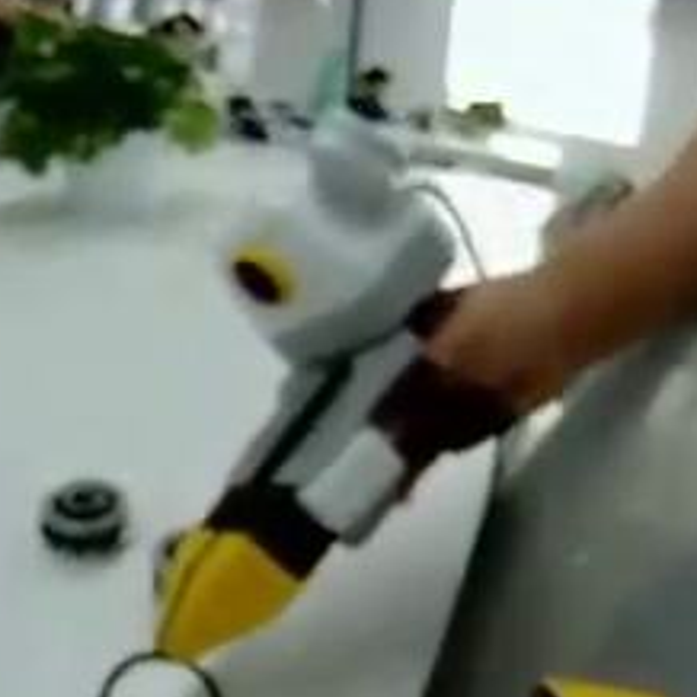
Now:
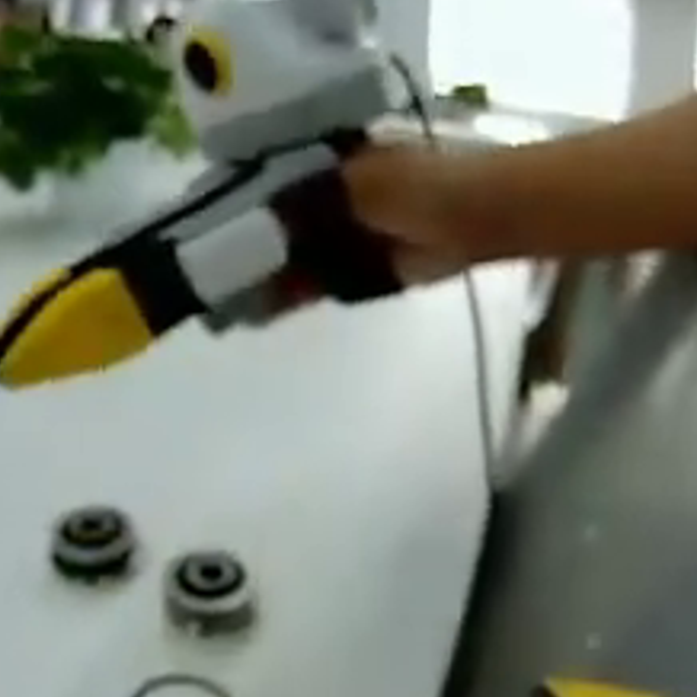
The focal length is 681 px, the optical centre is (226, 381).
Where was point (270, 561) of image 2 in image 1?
hidden
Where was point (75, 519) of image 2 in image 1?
[66, 492]
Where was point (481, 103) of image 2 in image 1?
[497, 121]
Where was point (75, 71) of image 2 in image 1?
[94, 59]
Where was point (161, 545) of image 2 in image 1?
[152, 521]
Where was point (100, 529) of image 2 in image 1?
[92, 503]
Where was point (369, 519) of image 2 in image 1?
hidden
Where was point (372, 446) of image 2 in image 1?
hidden
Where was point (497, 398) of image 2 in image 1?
hidden
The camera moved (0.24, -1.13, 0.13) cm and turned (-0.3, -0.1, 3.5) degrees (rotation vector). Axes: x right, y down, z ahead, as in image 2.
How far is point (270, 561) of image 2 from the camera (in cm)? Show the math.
In image 1: hidden, so can't triangulate
Estimated depth: about 32.1 cm
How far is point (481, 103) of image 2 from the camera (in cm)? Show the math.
In image 1: (497, 121)
Lens distortion: too large to triangulate
Estimated depth: about 385.0 cm
